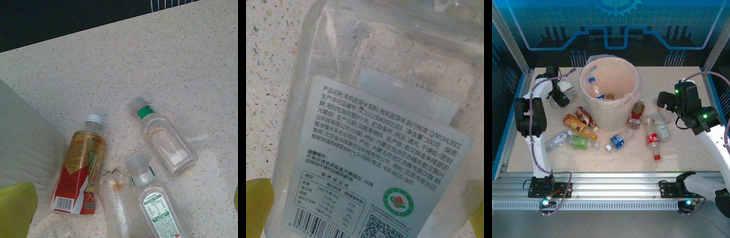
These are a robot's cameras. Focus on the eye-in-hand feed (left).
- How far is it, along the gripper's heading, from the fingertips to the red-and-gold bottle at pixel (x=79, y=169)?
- 189 millimeters.
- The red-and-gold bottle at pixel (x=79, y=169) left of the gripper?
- Yes.
